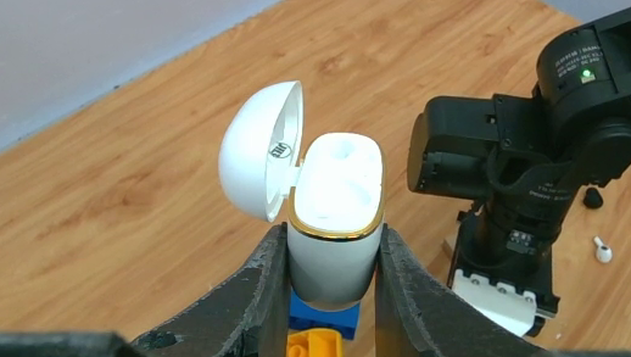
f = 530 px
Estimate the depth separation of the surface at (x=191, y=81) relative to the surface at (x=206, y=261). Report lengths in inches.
6.2 in
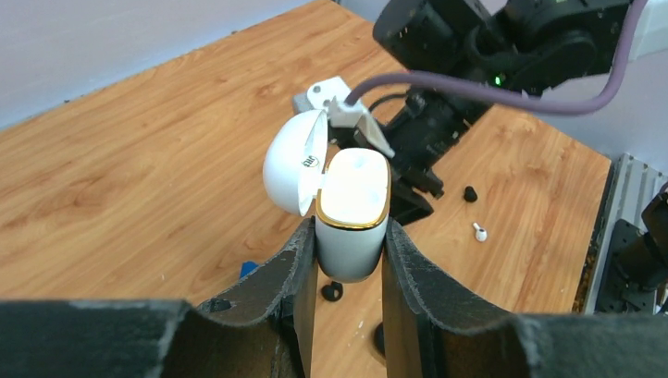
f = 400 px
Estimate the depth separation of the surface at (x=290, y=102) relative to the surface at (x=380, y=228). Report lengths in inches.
21.3 in
